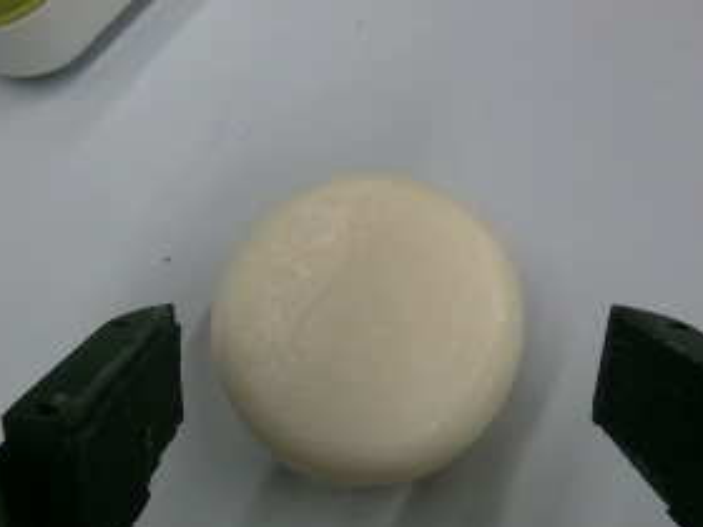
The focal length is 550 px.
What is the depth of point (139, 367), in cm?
7.8
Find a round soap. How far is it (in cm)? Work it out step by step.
Position in the image: (370, 304)
Edge pixels: (212, 330), (523, 330)
Size in the image = 523 − 212 = 311 px
Actual size ≈ 6.2 cm
Depth = focal length × actual size ÷ size in the image = 550 × 6.2 ÷ 311 = 11.0 cm
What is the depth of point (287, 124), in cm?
16.9
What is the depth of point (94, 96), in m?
0.177
